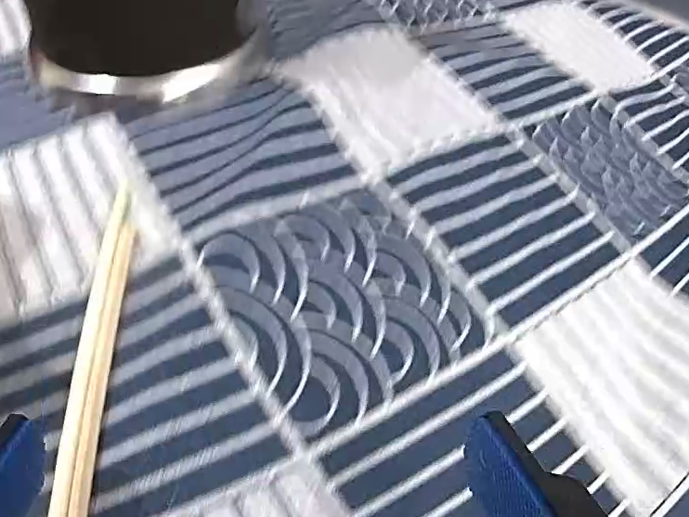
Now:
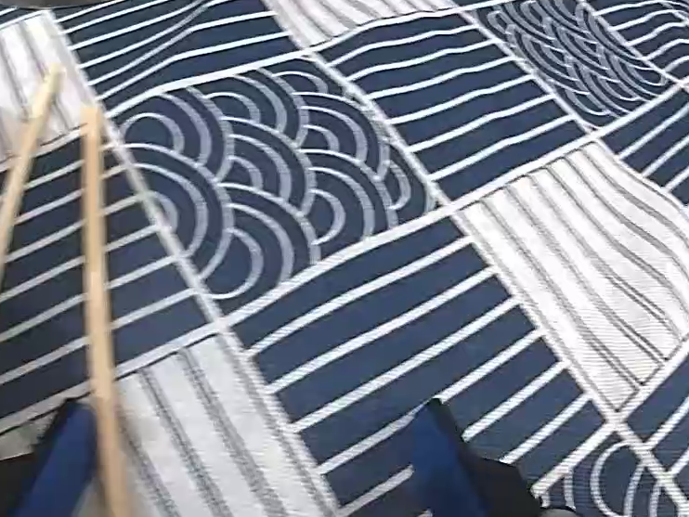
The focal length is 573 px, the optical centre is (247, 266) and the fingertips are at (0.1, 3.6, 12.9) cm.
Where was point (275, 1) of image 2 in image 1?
[336, 123]
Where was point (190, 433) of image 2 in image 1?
out of view
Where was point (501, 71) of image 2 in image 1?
[546, 194]
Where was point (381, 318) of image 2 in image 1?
[448, 448]
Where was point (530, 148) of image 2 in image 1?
[574, 273]
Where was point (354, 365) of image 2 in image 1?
[426, 491]
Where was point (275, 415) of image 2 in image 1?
out of view
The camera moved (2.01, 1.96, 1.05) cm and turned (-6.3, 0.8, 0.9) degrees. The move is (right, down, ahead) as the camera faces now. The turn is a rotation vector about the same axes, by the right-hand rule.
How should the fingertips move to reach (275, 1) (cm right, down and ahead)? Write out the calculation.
Same point in image 1: (336, 123)
Lens distortion: large, but it has little effect on this depth
Without the rotation = (336, 123) rotated by (6.3, -0.8, -0.9) degrees = (328, 53)
Disparity in x = 328 - 275 = 53 px
Pixels from centre = 328 - 247 = 81 px
Depth = (focal length * move right - pixels from centre * move ahead) / disparity = (573 * 2.01 - 81 * 1.05) / 53 = (1151.73 - 85.05) / 53 = 1066.68 / 53 = 20.1 cm
Right of the camera ≈ 1.0 cm
Down from the camera ≈ -10.1 cm
Offset = (right, down, depth) - fingertips = (1.0, -10.1, 20.1) - (0.1, 3.6, 12.9) = (0.9, -13.7, 7.2) cm
Between the fingers? no
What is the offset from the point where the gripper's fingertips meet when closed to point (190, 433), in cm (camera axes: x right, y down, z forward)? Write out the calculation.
Same point in image 1: out of view, so can't triangulate
Depth ≈ 12.4 cm
Right of the camera = (x - centre x) * depth / focal length = (190 - 247) * 12.4 / 573 = -1.2 cm
Down from the camera = (y - centre y) * depth / focal length = (433 - 266) * 12.4 / 573 = 3.6 cm
Offset = (right, down, depth) - fingertips = (-1.2, 3.6, 12.4) - (0.1, 3.6, 12.9) = (-1.3, 0.0, -0.5) cm
Between the fingers? yes
